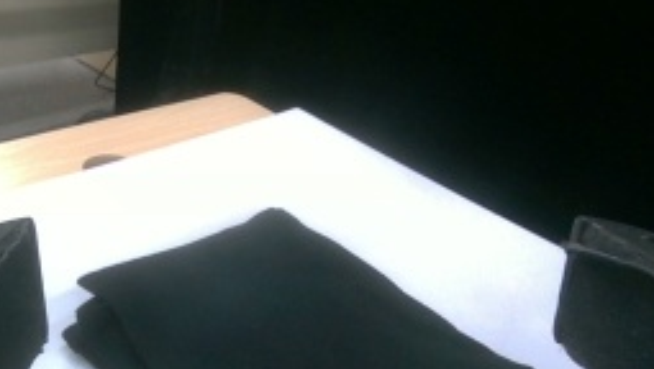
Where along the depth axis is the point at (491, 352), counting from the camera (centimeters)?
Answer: 36.0 cm
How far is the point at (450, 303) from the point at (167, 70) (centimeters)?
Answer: 125.3 cm
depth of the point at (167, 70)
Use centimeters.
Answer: 149.1 cm
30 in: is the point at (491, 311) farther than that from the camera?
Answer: nope
